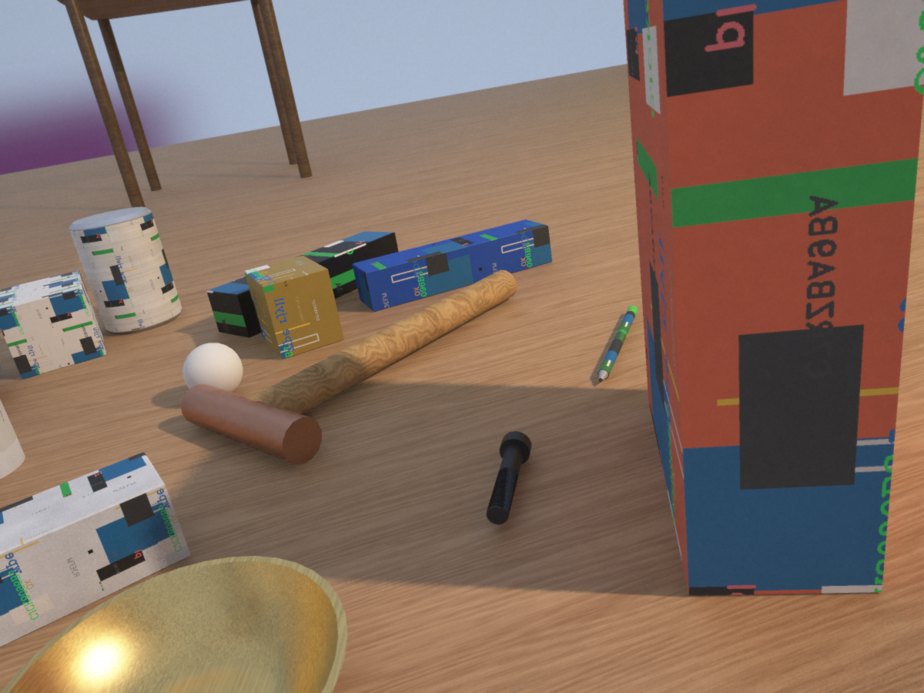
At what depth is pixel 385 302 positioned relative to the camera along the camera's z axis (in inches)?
24.83

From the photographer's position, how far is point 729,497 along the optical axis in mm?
240

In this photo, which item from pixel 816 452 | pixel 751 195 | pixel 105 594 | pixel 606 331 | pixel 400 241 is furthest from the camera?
pixel 400 241

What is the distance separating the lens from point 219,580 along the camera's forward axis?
0.889ft

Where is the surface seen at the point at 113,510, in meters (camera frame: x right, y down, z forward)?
(-0.150, 0.071, 0.305)

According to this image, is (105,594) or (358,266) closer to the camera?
(105,594)

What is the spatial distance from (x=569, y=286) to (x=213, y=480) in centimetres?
34.3

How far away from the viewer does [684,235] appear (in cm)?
20.8

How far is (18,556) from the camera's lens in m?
0.287

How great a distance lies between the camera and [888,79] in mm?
184

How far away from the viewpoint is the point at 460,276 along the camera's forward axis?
653 millimetres

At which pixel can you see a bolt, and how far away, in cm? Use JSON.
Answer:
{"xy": [507, 475], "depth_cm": 33.0}

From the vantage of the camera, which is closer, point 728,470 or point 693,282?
point 693,282

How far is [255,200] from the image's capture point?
1430mm

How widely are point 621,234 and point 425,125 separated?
1985 millimetres

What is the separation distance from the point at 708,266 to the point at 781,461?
72 mm

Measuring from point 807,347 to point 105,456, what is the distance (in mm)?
405

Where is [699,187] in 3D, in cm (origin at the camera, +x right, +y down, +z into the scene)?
(6.8, -4.5, 20.2)
